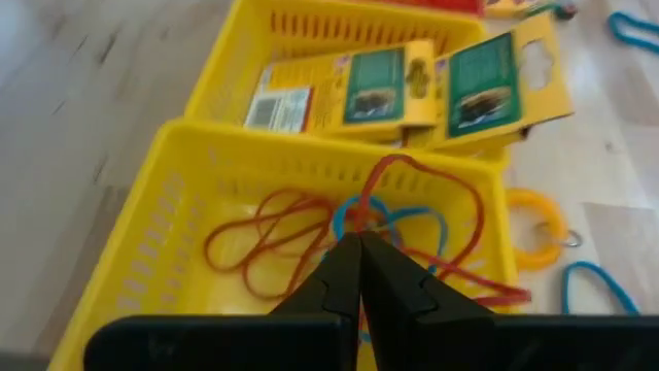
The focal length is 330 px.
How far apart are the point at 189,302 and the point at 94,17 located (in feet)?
0.834

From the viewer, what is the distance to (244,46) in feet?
0.665

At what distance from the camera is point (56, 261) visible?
0.173m

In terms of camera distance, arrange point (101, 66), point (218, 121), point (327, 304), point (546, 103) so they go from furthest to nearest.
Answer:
point (101, 66)
point (218, 121)
point (546, 103)
point (327, 304)

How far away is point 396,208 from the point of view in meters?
0.176

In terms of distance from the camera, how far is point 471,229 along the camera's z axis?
6.00 inches

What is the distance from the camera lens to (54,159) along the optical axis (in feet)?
0.663

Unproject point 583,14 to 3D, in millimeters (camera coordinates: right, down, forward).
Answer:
(242, -167, 317)

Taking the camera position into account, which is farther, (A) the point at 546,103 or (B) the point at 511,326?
(A) the point at 546,103

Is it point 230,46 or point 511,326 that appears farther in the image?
point 230,46

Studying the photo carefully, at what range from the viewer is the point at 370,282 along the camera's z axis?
0.279ft

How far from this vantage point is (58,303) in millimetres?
163

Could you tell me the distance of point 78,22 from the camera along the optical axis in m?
0.264

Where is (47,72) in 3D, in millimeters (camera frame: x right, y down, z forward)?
(-203, -83, 235)

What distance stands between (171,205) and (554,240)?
20.9 cm

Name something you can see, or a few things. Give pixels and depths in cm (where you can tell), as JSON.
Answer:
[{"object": "yellow basket", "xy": [155, 207], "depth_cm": 14.0}, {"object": "red band", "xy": [445, 265]}, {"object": "rubber band", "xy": [412, 196]}]

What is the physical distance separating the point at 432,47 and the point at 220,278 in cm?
17.8

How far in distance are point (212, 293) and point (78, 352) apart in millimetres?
64
